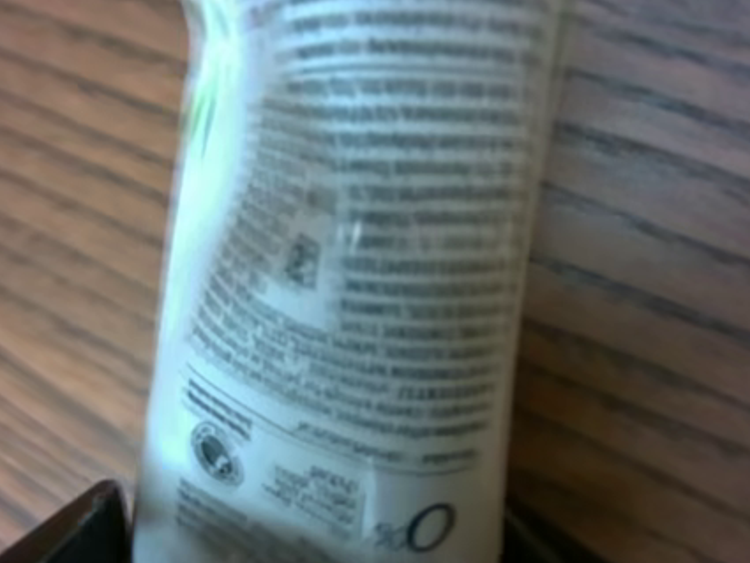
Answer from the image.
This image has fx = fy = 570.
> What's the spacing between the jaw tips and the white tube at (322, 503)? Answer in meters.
about 0.026 m
